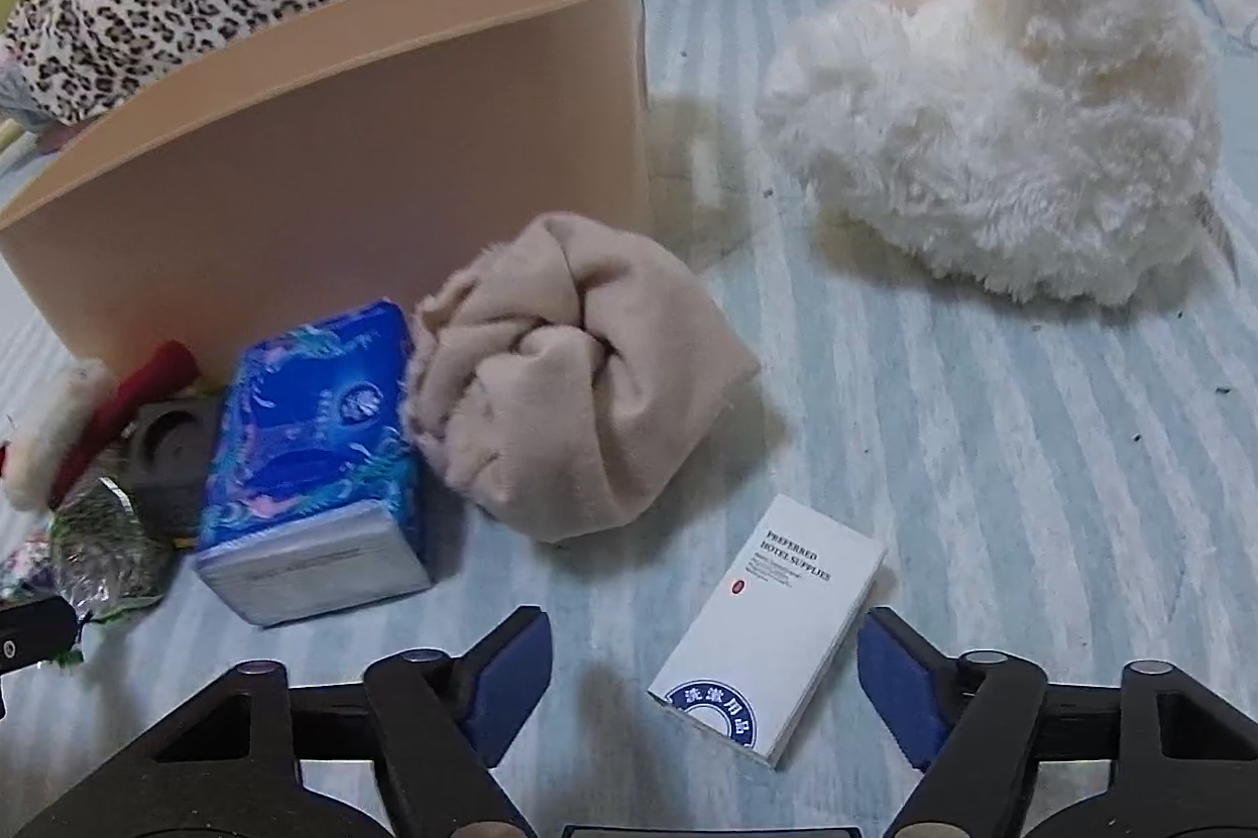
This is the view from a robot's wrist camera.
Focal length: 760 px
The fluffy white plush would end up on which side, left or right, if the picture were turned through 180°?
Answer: left
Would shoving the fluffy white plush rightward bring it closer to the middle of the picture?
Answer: no
